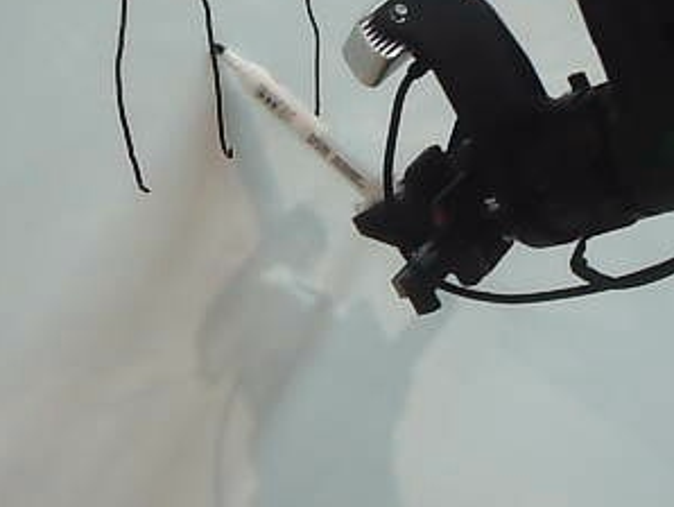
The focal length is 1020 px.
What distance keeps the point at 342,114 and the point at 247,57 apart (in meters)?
0.064

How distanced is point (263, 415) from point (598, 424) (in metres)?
0.247

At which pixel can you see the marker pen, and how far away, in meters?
(299, 123), 0.524 meters

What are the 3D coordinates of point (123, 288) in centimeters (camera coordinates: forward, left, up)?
(52.6, 11.0, -1.8)

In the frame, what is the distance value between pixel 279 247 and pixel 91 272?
10.4 centimetres

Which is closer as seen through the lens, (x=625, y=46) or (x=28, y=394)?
(x=625, y=46)

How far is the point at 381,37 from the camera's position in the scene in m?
0.413

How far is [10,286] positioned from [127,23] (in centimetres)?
14.2

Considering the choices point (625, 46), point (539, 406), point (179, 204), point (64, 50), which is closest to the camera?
point (625, 46)

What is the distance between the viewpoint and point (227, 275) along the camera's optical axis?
55.2cm

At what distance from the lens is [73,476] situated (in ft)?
1.749

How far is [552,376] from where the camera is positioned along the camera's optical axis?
671mm

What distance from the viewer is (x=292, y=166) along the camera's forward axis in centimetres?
55.8

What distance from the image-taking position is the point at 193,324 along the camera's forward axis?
548 millimetres

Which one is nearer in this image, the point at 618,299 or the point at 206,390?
the point at 206,390

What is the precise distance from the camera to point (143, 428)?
546mm

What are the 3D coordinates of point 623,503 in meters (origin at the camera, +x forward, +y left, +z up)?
(0.720, -0.196, -0.171)

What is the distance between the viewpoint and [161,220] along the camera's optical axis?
530 millimetres
